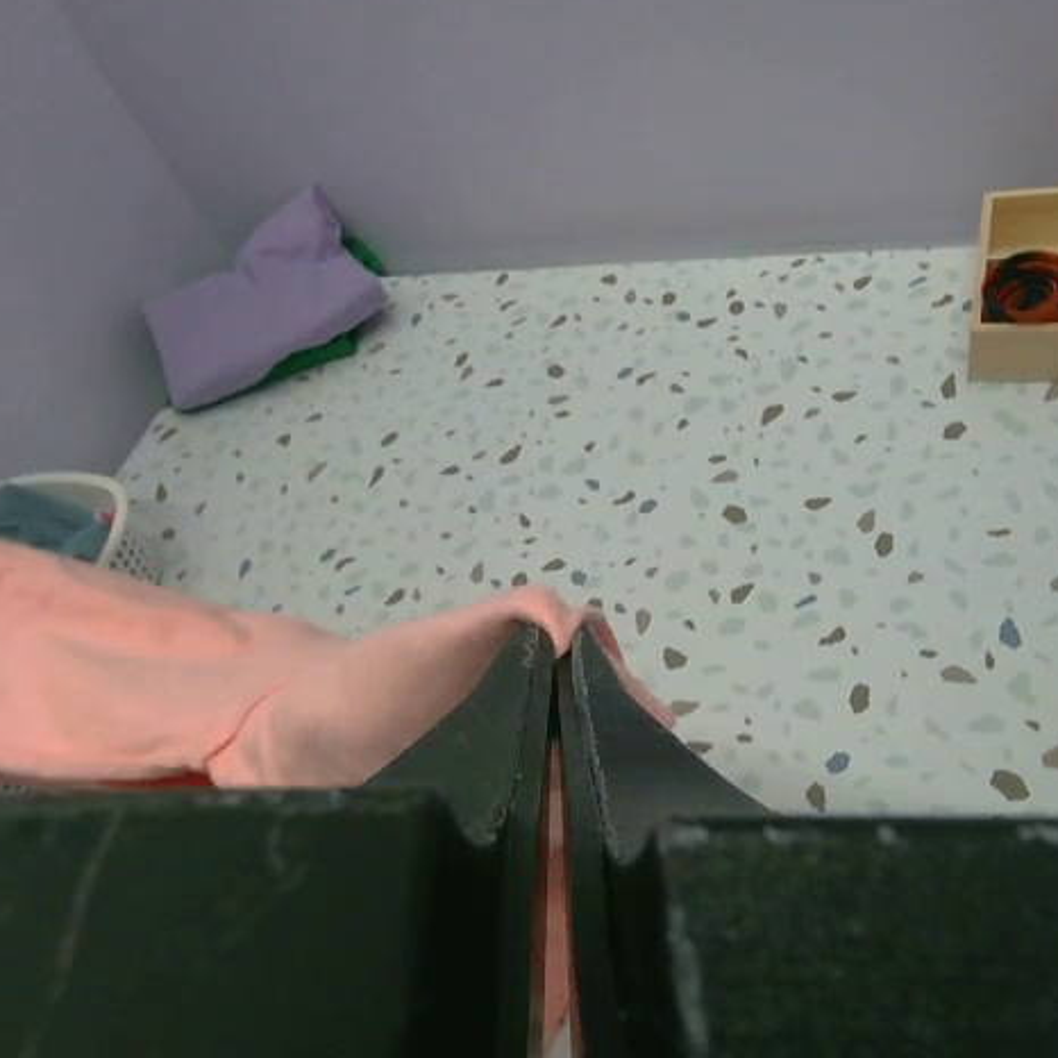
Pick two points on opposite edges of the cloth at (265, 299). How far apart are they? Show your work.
True size ≈ 23.7 cm
Edge pixels: (164, 366), (343, 249)
Size in pixels = √((343 − 164)² + (366 − 249)²) = 214 px
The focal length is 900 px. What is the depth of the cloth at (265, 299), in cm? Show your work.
Distance = focal length × true size ÷ size in pixels = 900 × 23.7 ÷ 214 = 99.7 cm
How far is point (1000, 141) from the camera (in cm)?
71.3
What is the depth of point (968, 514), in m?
0.622
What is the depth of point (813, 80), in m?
0.720
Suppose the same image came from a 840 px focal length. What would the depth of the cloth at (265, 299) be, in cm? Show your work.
Distance = focal length × true size ÷ size in pixels = 840 × 23.7 ÷ 214 = 93.0 cm
